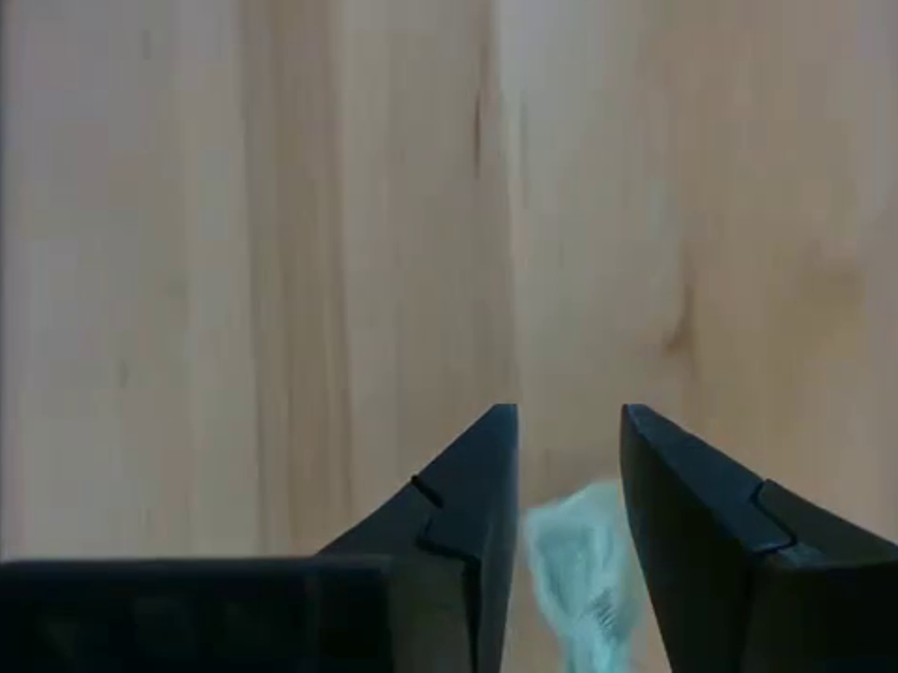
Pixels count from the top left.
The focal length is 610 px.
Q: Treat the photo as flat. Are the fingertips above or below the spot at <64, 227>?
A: below
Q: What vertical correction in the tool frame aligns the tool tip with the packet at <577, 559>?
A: down 1.8 inches
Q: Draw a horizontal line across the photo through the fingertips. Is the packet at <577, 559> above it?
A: no
